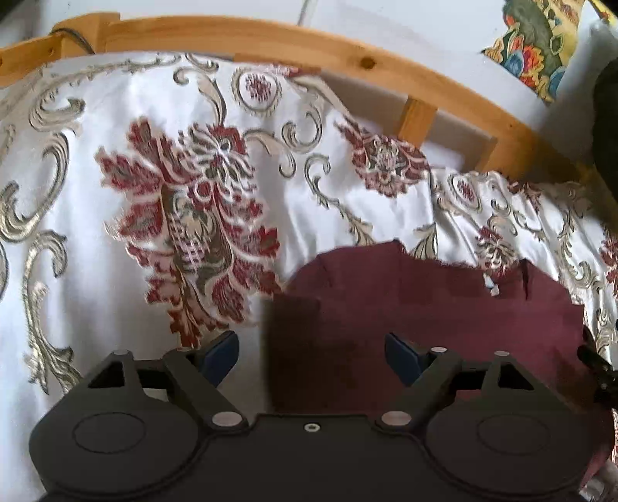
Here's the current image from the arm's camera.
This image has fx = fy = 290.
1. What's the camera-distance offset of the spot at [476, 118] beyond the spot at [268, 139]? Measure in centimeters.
10.4 centimeters
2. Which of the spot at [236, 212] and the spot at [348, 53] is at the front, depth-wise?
the spot at [236, 212]
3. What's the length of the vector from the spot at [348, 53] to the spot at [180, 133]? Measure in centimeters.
26.8 centimeters
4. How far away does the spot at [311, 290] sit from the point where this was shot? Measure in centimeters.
21.9 centimeters
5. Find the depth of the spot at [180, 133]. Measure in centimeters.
19.9 centimeters
